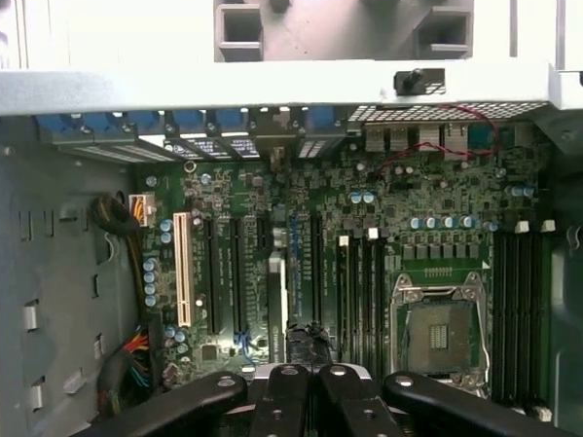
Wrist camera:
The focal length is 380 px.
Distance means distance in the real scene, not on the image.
Query: Give me the direct distance from the spot at (407, 275) to the spot at (125, 400). Tell me briefly.
Result: Estimated: 0.219 metres.
Query: Distance of the spot at (381, 221) from the lens? Tell me briefly.
Result: Depth: 0.298 metres.
Query: What depth would a depth sensor at the camera report for the spot at (203, 252)? Tell me briefly.
Result: Approximately 0.295 metres.
Query: the depth at the spot at (125, 400)? Answer in a sentence.
Result: I'd say 0.244 metres.
Query: Which of the spot at (407, 275) and the spot at (88, 246) is the camera farther from? Answer in a sentence.
Result: It's the spot at (407, 275).
